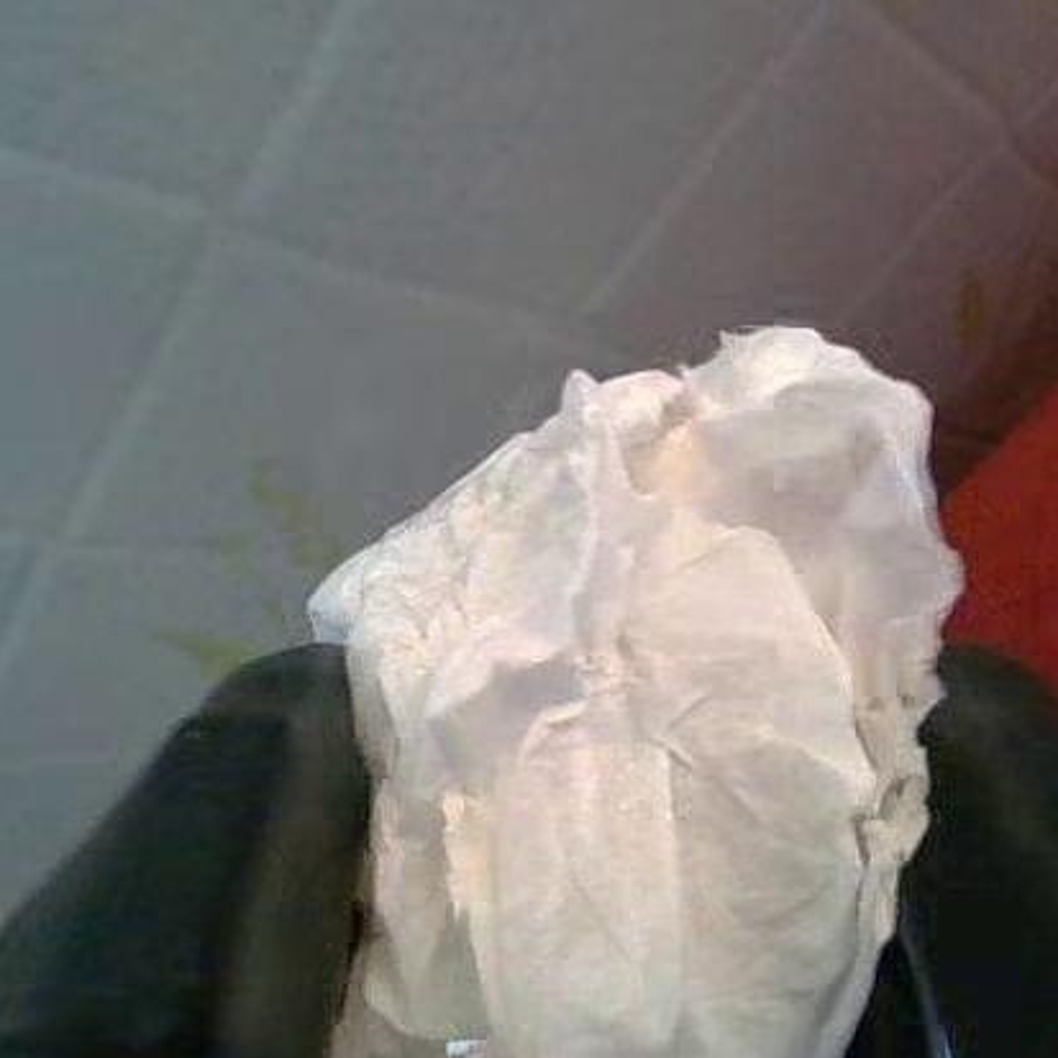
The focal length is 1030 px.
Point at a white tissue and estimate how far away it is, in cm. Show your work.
Pixel: (641, 654)
Opposite edges: (375, 777), (926, 777)
Apparent size = 926 - 375 = 551 px
Actual size ≈ 4.4 cm
Depth = focal length · actual size / apparent size = 1030 · 4.4 / 551 = 8.2 cm
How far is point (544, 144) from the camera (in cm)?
23.3
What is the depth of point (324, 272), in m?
0.233
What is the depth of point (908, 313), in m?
0.369
